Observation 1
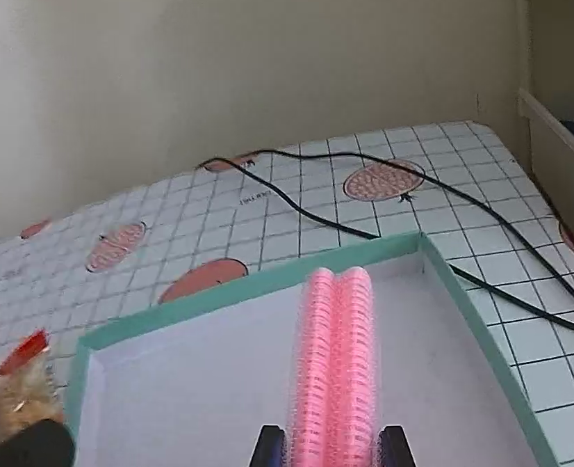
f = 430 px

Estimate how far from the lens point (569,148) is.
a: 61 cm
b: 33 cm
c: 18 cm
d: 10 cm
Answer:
b
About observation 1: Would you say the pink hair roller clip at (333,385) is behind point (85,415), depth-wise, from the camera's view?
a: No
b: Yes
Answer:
a
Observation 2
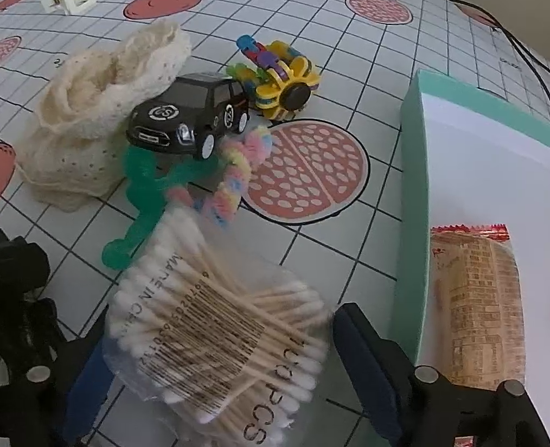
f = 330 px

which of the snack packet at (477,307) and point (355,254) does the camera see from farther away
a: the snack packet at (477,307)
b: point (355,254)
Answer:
b
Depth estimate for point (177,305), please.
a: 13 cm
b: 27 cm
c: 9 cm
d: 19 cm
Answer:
c
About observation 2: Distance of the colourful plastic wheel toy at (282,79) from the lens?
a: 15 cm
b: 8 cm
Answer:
a
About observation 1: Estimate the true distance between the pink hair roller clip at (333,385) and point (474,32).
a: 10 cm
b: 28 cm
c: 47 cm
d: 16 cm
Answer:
c
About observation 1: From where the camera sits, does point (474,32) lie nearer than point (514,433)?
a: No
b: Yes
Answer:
a
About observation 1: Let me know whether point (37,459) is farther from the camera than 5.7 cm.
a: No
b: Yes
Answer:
b
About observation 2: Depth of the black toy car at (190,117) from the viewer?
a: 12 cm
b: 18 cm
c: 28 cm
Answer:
a
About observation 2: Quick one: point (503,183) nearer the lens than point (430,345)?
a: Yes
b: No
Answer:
b
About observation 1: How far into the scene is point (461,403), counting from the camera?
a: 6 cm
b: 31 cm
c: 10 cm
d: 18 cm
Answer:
d
